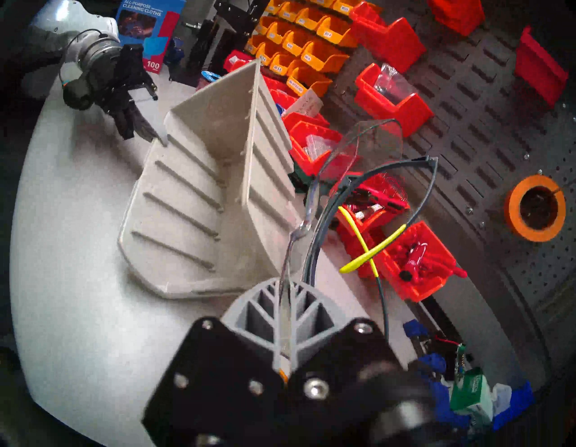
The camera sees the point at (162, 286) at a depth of twenty-one centimetres.
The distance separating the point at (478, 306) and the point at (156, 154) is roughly fifty-nine centimetres.
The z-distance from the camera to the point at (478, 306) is thirty-six centimetres.
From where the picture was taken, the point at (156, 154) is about twenty-four centimetres away.
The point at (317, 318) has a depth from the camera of nine centimetres.
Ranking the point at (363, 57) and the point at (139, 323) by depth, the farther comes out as the point at (363, 57).
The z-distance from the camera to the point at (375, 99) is thirty-five centimetres.
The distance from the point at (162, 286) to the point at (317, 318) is nineteen centimetres.
